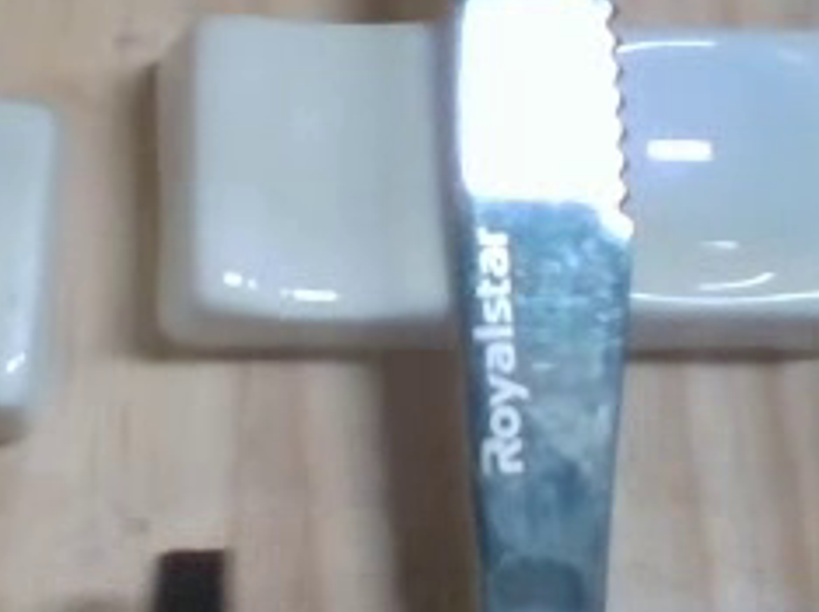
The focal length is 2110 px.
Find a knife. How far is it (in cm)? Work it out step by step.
Position in the image: (540, 169)
Opposite edges: (452, 254), (627, 251)
Size in the image = √((627 - 452)² + (254 - 251)²) = 175 px
Actual size ≈ 1.7 cm
Distance from the camera = focal length · actual size / size in the image = 2110 · 1.7 / 175 = 20.5 cm
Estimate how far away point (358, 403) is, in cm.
21.4
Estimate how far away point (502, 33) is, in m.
0.20
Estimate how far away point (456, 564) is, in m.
0.21
